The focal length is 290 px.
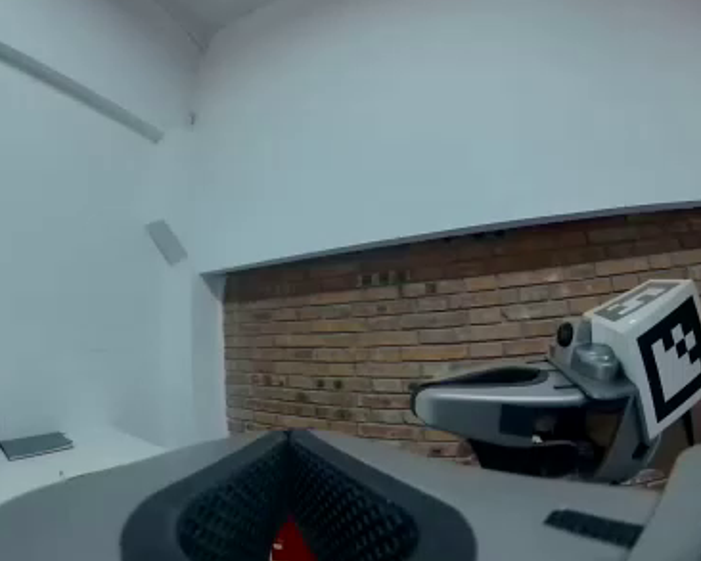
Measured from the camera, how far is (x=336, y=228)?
114.2 centimetres

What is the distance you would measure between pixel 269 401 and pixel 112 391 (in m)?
0.731

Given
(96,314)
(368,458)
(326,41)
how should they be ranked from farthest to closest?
1. (326,41)
2. (96,314)
3. (368,458)

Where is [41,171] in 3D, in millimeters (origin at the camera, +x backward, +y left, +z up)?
(-700, 1175, 458)

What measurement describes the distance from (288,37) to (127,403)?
2124 mm

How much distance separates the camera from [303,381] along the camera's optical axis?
1271 mm

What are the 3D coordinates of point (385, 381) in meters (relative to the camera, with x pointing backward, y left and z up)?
(-1.175, -0.155, -0.418)

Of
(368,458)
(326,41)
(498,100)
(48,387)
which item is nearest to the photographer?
(368,458)

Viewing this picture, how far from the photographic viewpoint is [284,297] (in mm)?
1357

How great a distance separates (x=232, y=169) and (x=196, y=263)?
515 millimetres

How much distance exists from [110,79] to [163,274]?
1056 millimetres

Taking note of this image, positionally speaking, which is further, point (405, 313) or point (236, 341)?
point (236, 341)

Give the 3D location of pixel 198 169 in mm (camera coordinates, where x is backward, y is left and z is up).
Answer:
(-1398, 817, 630)

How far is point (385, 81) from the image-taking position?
117.6 centimetres

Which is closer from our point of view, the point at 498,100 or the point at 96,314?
the point at 96,314

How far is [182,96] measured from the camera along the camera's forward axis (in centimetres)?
143.2

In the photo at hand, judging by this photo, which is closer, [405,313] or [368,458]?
[368,458]

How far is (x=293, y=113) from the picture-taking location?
1279mm

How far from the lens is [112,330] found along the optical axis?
0.966 meters

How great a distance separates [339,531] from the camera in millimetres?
71

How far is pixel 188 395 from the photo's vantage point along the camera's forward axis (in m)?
1.178

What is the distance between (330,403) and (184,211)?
1.174 meters

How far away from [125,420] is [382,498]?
143.0 cm
